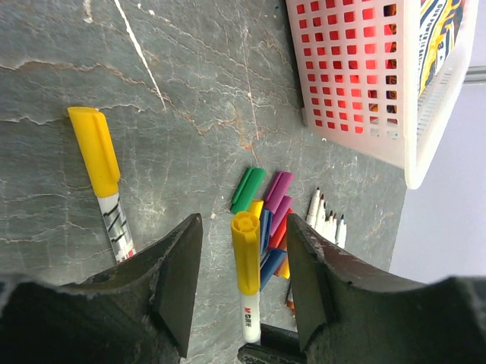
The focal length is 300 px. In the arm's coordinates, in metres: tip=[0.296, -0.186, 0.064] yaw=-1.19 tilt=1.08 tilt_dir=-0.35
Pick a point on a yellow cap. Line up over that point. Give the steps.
Yellow cap: pixel (89, 125)
Going straight down, the gripper lands at: (175, 203)
Offset right in the picture ≈ -0.052 m
Offset up in the picture ≈ 0.048 m
Picture right, in the arm's axes = (cos(yaw), sin(yaw)) = (cos(-1.19), sin(-1.19)) = (0.372, -0.928)
Picture up, in the arm's axes = (-sin(yaw), cos(yaw)) = (0.928, 0.372)
Move = offset right · picture right + offset up · picture up = -0.052 · (0.372, -0.928) + 0.048 · (0.928, 0.372) = (0.025, 0.066) m
Goal = tip + move = (0.296, -0.186) + (0.025, 0.066) = (0.321, -0.120) m
Length of the move = √(0.025² + 0.066²) = 0.071 m
Lined up to begin with (within 0.02 m)? 0.071 ≥ 0.02, so no
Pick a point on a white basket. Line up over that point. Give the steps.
White basket: pixel (402, 138)
Going straight down, the gripper lands at: (175, 203)
Offset right in the picture ≈ 0.123 m
Offset up in the picture ≈ 0.039 m
Picture right, in the arm's axes = (cos(yaw), sin(yaw)) = (cos(-1.19), sin(-1.19)) = (0.372, -0.928)
Picture up, in the arm's axes = (-sin(yaw), cos(yaw)) = (0.928, 0.372)
Move = offset right · picture right + offset up · picture up = 0.123 · (0.372, -0.928) + 0.039 · (0.928, 0.372) = (0.082, -0.100) m
Goal = tip + move = (0.296, -0.186) + (0.082, -0.100) = (0.378, -0.286) m
Length of the move = √(0.082² + (-0.100)²) = 0.129 m
Lined up to begin with (within 0.02 m)? 0.129 ≥ 0.02, so no
